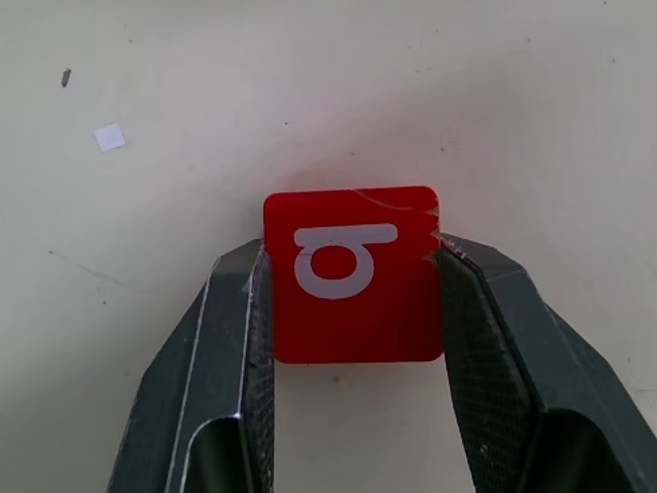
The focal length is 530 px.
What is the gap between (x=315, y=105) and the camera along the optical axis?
104 millimetres

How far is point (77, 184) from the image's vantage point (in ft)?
0.33

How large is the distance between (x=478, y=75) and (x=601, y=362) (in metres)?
0.06

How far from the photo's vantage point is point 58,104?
3.93 inches

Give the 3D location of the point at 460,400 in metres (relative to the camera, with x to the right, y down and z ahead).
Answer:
(0.021, 0.024, 0.086)

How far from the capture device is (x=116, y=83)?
0.331 feet

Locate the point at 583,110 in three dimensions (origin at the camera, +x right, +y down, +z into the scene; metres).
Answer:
(0.050, -0.027, 0.105)

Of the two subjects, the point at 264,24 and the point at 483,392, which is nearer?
the point at 483,392

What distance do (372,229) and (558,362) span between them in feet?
0.13

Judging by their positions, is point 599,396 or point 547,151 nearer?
point 599,396

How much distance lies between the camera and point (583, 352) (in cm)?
6.7

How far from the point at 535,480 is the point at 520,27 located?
0.08 m

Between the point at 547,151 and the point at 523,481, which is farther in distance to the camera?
the point at 547,151

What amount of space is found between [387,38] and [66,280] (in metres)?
0.08

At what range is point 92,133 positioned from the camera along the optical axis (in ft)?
0.34

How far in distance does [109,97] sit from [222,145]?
24 millimetres

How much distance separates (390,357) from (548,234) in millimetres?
40

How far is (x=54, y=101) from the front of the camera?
0.10 metres

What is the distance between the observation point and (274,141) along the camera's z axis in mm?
105

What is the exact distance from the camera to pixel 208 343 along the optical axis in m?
0.07

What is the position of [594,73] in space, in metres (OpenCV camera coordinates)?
(0.053, -0.034, 0.105)
